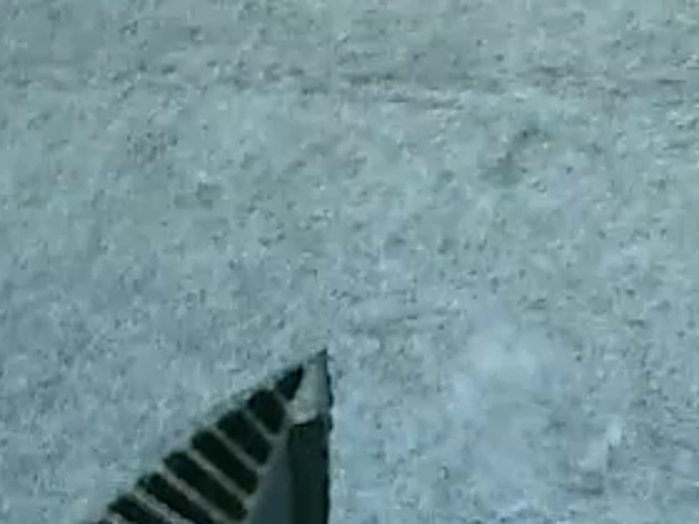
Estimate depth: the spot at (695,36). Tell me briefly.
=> Along the camera's viewing axis, the spot at (695,36) is 27.6cm out.
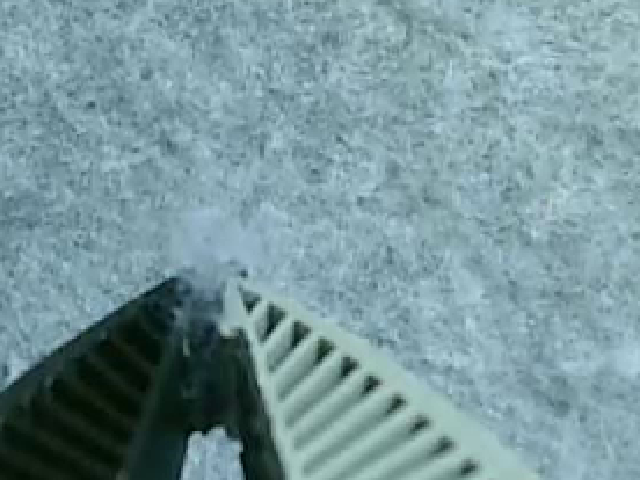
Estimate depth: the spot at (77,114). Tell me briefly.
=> Along the camera's viewing axis, the spot at (77,114) is 17.2cm out.
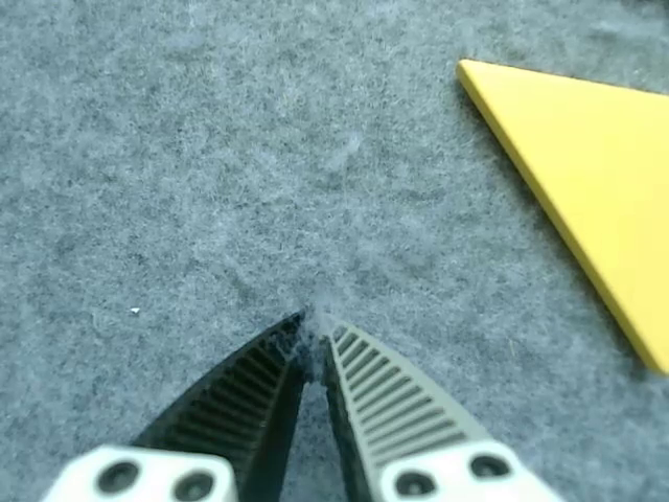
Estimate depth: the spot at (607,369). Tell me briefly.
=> Along the camera's viewing axis, the spot at (607,369) is 12.3cm out.
